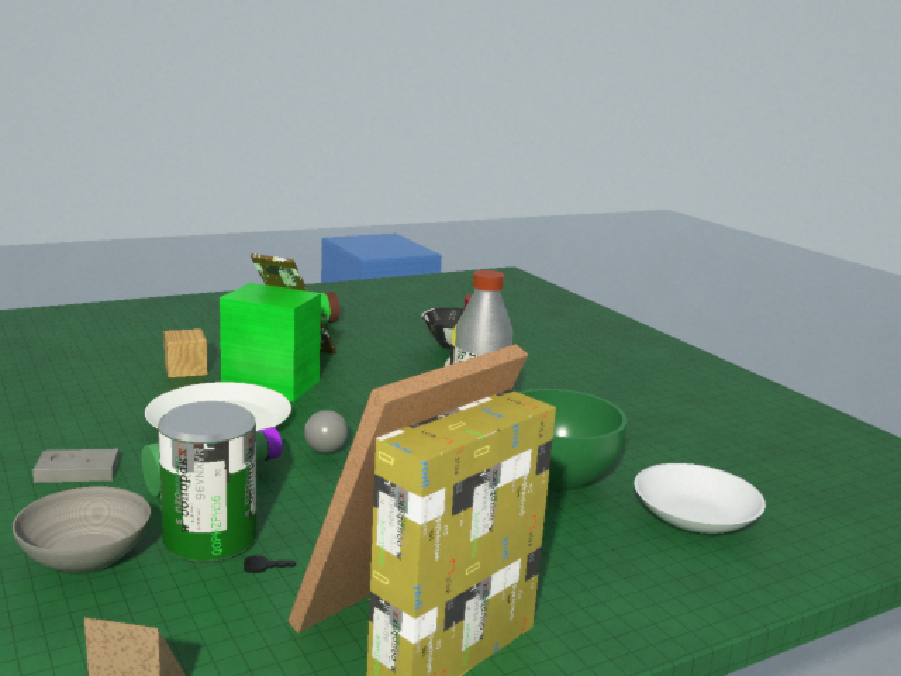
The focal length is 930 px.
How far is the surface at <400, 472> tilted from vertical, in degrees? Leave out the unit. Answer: 0
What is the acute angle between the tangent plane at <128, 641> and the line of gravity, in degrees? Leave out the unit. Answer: 0
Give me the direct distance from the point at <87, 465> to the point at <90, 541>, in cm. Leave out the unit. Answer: 11.9
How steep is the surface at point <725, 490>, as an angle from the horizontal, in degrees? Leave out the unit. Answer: 43
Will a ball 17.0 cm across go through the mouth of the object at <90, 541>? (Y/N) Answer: N
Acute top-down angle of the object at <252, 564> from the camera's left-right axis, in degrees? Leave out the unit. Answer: 7
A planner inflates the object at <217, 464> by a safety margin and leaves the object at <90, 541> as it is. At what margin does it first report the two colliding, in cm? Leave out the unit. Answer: 0.8
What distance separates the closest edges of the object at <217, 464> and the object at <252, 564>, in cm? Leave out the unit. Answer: 0.8
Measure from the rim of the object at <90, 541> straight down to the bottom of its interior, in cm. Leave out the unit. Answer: 3.1
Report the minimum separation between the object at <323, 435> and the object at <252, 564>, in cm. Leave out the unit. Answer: 18.2
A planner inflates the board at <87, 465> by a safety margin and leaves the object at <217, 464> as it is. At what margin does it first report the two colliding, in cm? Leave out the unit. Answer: 10.8
